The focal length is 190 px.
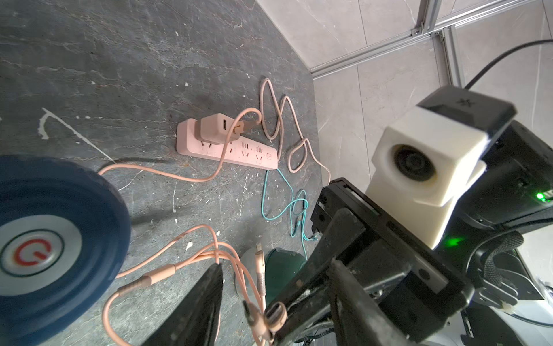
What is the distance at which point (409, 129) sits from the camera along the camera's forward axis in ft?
0.274

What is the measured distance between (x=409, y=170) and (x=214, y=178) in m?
0.276

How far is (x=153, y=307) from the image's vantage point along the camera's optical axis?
21.9cm

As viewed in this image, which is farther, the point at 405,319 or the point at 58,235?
the point at 405,319

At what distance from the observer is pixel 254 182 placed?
0.404 meters

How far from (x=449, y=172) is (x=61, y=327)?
0.588 ft

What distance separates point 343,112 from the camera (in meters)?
0.831

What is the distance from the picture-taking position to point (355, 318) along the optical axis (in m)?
0.062

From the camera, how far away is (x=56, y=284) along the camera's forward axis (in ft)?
0.281

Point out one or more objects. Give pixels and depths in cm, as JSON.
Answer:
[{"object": "pink power strip", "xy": [248, 153], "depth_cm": 35.2}, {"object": "pink adapter", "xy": [215, 128], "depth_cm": 23.6}]

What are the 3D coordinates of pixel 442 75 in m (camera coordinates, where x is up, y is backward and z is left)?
(0.289, -0.663, -0.573)

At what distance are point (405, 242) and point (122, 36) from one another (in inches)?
13.03

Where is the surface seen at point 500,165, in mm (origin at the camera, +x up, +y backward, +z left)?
(0, -132, -154)

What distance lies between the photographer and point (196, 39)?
1.022 feet

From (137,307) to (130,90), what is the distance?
0.224m

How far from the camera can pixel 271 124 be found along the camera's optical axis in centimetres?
49.2

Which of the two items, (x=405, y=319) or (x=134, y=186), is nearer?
(x=405, y=319)

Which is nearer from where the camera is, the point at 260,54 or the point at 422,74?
the point at 260,54
